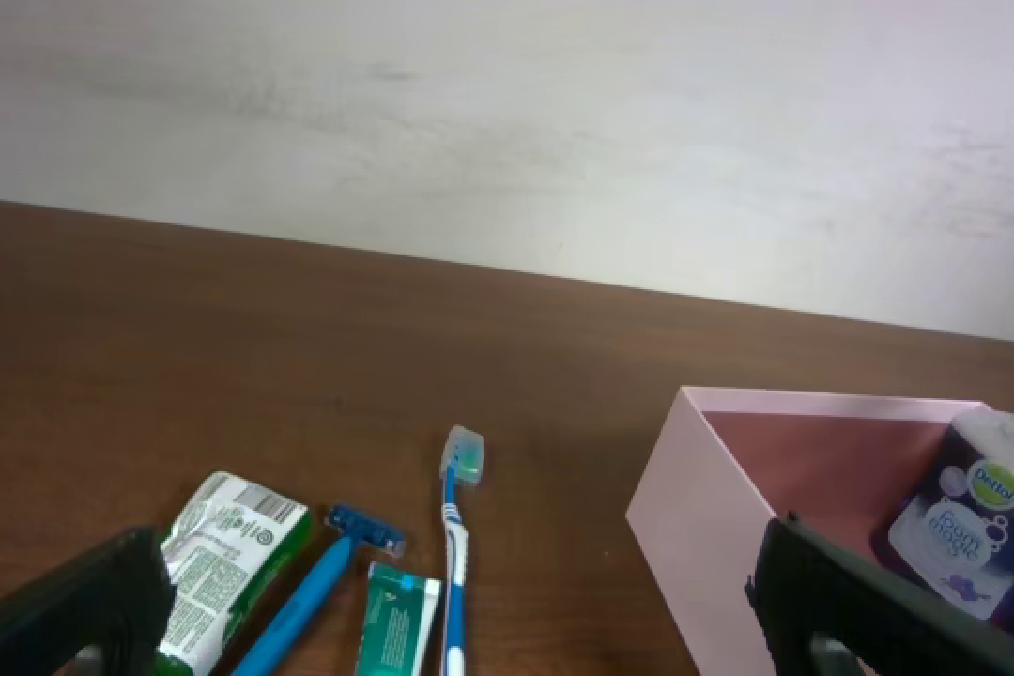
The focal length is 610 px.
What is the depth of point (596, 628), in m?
0.285
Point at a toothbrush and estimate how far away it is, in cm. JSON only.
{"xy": [462, 447], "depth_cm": 36.0}
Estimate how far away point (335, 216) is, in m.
0.606
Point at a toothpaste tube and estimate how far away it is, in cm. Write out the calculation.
Location: (404, 594)
Opposite edges: (366, 619), (429, 628)
Span in the image = √((429 - 366)² + (628 - 619)²) = 64 px
Actual span ≈ 2.7 cm
Distance = focal length · actual span / span in the image = 610 · 2.7 / 64 = 25.7 cm
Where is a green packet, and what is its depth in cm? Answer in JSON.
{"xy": [243, 528], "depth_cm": 26.1}
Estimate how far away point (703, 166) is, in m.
0.588
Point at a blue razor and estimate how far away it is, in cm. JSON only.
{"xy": [363, 528], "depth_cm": 30.0}
